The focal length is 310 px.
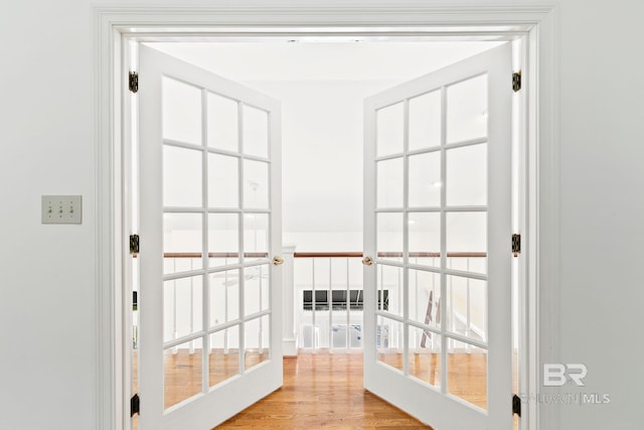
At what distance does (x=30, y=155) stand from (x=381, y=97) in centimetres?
174

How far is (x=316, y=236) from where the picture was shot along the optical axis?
14.3 feet

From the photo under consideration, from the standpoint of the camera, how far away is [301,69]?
9.62 ft

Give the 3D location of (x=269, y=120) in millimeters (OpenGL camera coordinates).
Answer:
(-338, 605, -1985)

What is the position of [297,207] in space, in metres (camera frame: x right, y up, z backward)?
(-0.33, 0.09, -4.10)

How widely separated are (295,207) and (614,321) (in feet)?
10.8

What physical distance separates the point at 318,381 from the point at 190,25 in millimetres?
2181

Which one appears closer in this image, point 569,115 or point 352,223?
point 569,115

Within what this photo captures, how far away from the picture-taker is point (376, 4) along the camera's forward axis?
48.8 inches

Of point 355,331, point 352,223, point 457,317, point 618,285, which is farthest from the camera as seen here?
point 355,331

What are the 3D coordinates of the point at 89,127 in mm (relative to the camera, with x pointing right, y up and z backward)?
(-927, 349, -1235)

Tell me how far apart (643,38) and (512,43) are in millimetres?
451

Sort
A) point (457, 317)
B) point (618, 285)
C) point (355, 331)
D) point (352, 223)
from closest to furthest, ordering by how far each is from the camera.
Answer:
point (618, 285)
point (457, 317)
point (352, 223)
point (355, 331)

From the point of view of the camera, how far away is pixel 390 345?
1.88 m

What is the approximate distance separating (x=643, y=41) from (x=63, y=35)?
7.50ft

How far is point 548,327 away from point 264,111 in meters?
1.83

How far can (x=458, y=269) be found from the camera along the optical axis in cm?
158

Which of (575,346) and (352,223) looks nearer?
(575,346)

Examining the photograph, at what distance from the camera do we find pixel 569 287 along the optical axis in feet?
4.03

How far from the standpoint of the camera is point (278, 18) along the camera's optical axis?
125 centimetres

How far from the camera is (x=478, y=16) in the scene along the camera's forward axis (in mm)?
1231

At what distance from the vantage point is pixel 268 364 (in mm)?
1972

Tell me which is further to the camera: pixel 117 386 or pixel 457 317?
pixel 457 317
